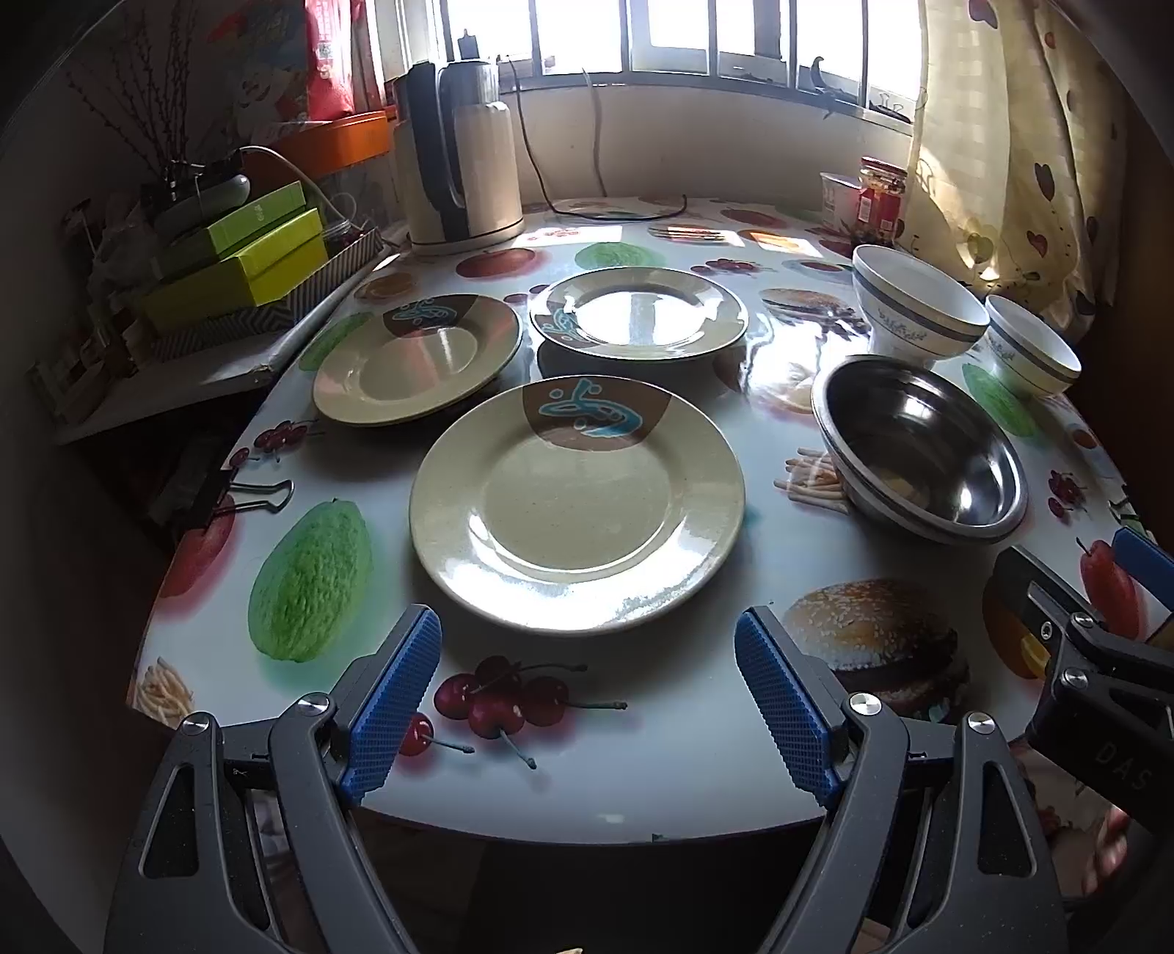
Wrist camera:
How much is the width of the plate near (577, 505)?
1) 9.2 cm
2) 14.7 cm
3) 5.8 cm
2)
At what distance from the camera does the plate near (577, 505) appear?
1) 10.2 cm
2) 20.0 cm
2)
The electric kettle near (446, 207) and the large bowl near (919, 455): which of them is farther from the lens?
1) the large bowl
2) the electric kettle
2)
